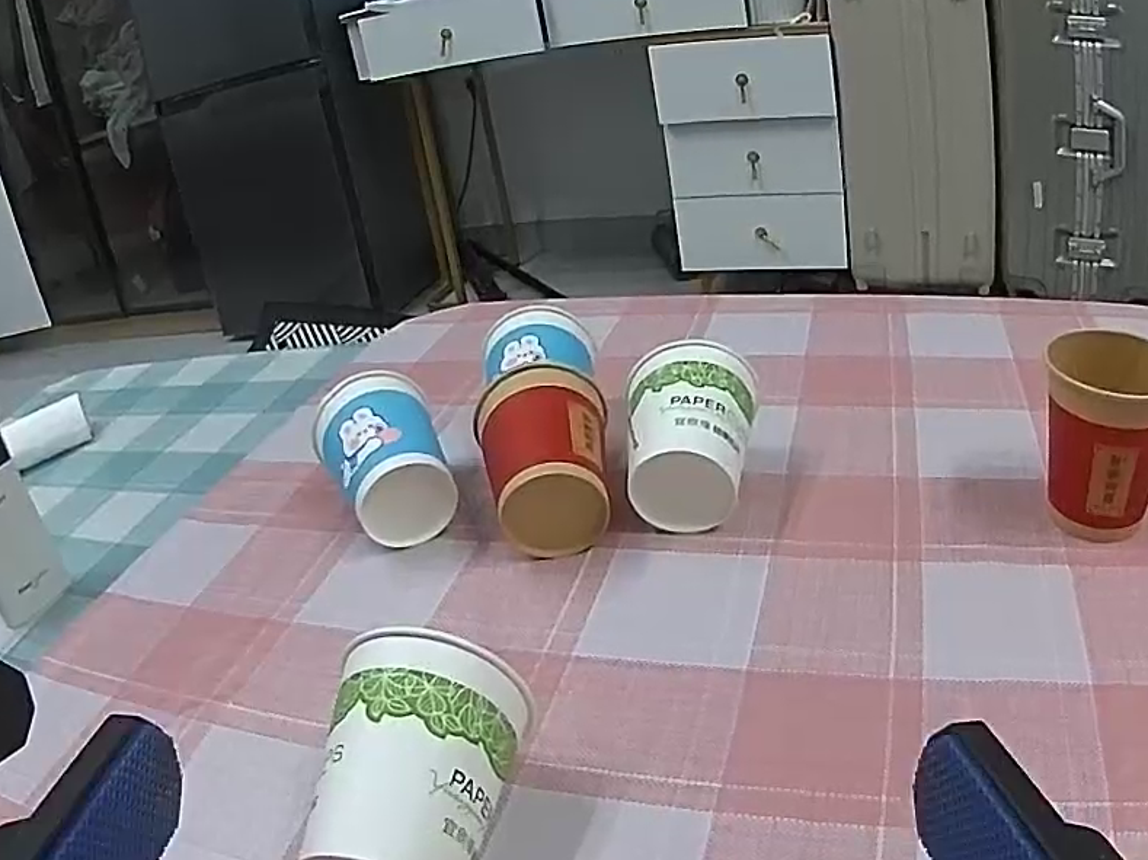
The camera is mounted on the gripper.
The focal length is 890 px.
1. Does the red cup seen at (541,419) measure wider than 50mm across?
Yes.
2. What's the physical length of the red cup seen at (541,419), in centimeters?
10.2cm.
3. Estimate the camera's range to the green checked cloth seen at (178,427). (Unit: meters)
0.916m.
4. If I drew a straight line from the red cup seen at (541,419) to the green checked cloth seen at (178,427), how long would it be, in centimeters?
61.2cm.
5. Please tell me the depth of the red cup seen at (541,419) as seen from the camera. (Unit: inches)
17.8in.
